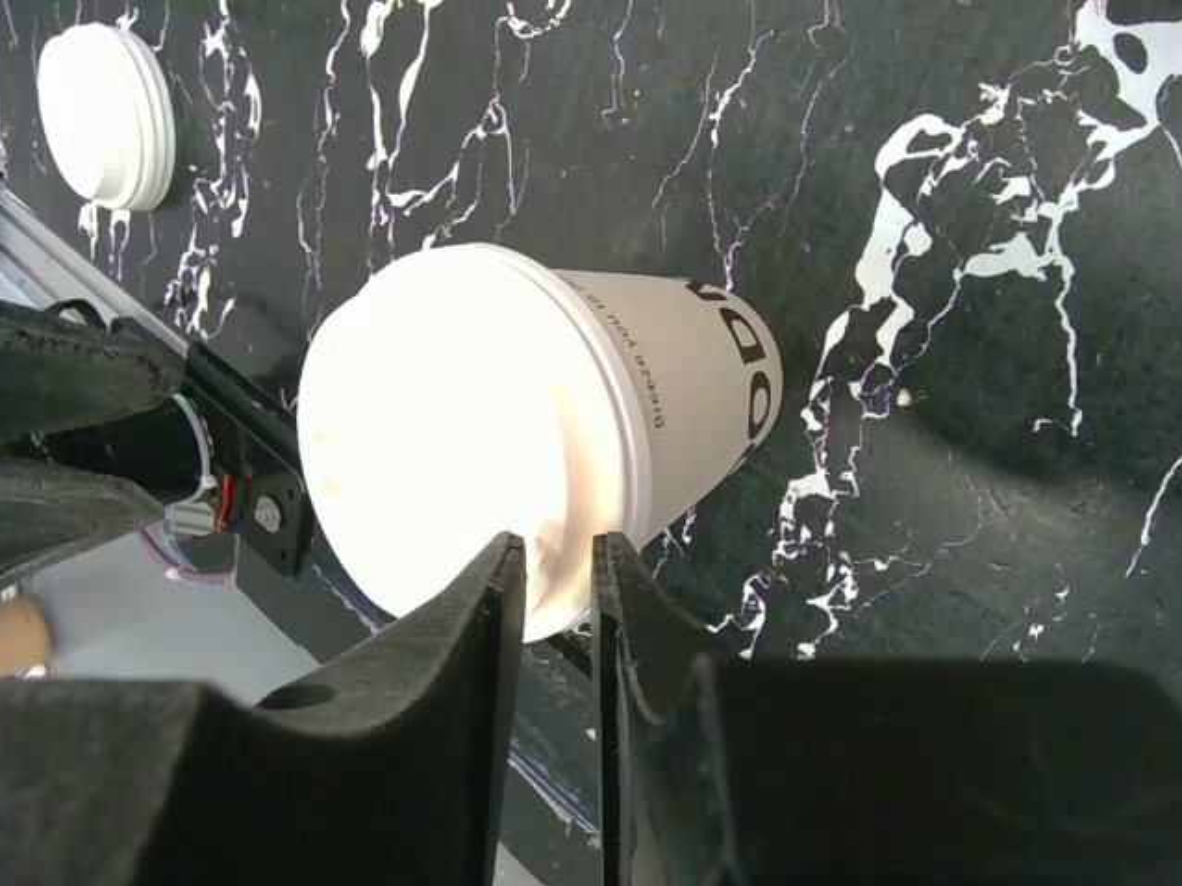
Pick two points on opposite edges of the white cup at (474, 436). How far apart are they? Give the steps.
True size ≈ 10.5 cm
Edge pixels: (298, 404), (719, 481)
Size in pixels = √((719 - 298)² + (481 - 404)²) = 428 px
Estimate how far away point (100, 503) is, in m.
0.14
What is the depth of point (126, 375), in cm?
16.2
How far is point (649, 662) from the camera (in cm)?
8.4
